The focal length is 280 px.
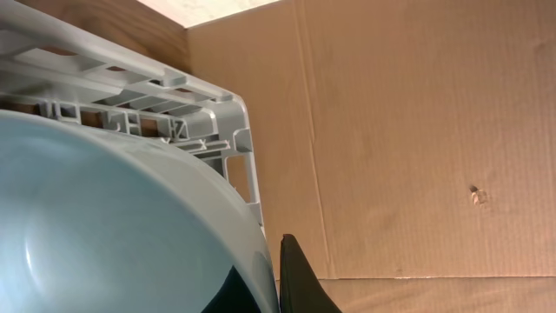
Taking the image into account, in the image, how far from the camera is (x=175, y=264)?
11.3 cm

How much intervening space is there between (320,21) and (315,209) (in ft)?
0.856

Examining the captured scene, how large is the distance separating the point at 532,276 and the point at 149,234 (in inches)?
17.57

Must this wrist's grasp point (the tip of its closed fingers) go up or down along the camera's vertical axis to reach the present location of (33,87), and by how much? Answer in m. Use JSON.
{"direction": "up", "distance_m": 0.078}

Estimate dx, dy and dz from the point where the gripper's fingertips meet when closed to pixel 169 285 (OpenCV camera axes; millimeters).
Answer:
(-44, 19, 21)

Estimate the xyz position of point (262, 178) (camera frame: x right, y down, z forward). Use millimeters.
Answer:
(-19, 35, 422)

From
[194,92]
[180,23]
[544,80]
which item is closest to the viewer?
[194,92]

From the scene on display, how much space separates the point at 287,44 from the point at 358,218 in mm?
262

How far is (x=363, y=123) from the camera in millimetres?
376

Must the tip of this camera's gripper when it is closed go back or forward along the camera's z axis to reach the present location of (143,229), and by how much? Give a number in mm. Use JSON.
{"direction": "forward", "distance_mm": 19}

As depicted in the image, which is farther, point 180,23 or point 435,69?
point 180,23

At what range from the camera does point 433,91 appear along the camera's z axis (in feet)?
1.143

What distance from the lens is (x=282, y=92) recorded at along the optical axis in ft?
1.320

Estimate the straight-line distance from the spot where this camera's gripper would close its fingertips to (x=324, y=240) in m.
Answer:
0.333

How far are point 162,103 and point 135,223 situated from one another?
0.647 ft

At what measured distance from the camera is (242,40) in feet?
1.353

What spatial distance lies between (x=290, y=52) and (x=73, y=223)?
0.341 metres

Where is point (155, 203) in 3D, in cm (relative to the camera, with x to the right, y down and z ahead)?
(-4.6, 1.8, 10.8)

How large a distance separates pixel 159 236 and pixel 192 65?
37.5 centimetres

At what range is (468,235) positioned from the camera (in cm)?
35.5

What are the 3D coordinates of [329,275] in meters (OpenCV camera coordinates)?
(0.080, 0.176, 0.412)

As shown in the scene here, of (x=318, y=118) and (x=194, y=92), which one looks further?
(x=318, y=118)

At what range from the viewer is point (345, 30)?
37.2cm

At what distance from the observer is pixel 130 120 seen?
11.12 inches

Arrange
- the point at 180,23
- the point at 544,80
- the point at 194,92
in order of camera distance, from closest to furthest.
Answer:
1. the point at 194,92
2. the point at 544,80
3. the point at 180,23

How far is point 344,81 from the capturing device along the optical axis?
1.239 ft

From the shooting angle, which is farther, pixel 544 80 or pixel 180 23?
pixel 180 23
